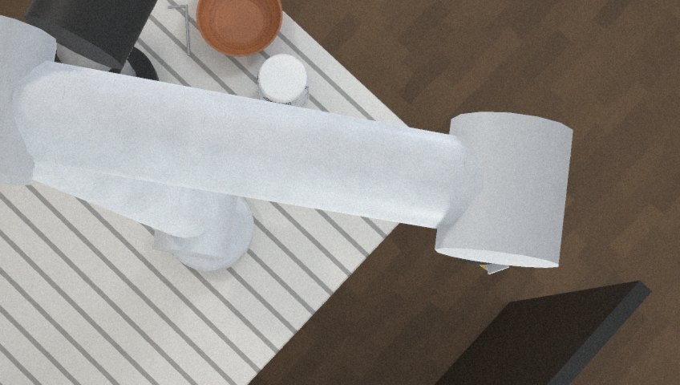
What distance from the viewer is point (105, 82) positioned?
2.315 ft

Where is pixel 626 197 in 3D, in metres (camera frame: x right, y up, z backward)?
(0.604, -0.011, -2.113)

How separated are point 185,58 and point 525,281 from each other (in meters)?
0.938

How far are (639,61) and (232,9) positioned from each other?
1.041m

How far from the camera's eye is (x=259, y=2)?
1492 millimetres

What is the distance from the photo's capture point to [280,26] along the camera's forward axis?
146.1cm

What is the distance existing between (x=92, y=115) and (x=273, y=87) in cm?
68.5

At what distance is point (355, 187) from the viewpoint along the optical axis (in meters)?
0.732

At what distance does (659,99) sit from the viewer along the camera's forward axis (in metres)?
2.145

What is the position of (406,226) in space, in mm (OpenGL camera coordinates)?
(138, -71, -2092)

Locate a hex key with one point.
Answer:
[186, 23]

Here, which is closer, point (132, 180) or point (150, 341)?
point (132, 180)

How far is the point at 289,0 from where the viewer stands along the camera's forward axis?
215.4 cm

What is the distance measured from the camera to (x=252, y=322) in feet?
4.703

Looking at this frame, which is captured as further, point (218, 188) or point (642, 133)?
point (642, 133)

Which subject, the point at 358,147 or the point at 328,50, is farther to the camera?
the point at 328,50

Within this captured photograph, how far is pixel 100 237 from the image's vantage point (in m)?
1.445

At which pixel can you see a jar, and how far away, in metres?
(284, 81), 1.369 metres

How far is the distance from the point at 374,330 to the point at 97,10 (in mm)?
1292
